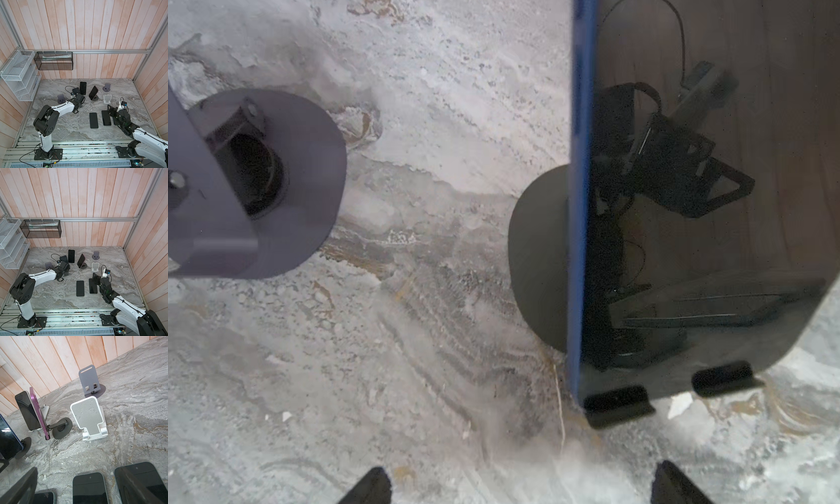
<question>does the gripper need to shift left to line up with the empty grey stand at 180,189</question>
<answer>Yep</answer>
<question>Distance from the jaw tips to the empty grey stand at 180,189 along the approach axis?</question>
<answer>0.047m</answer>
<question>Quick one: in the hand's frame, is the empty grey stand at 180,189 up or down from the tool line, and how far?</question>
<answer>0.067m up</answer>
